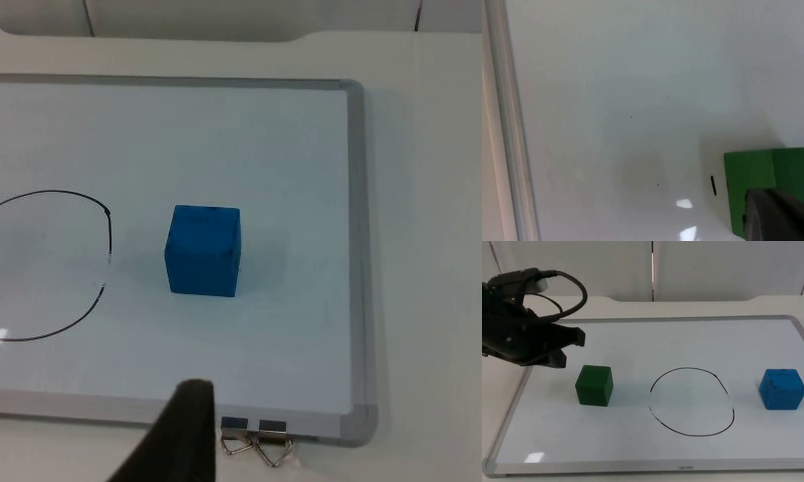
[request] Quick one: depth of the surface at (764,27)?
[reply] About 223 millimetres.
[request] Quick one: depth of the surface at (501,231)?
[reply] About 165 millimetres.
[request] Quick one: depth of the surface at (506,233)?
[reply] About 166 millimetres.
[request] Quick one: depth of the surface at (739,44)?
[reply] About 217 millimetres.
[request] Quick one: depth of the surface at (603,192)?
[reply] About 180 millimetres.
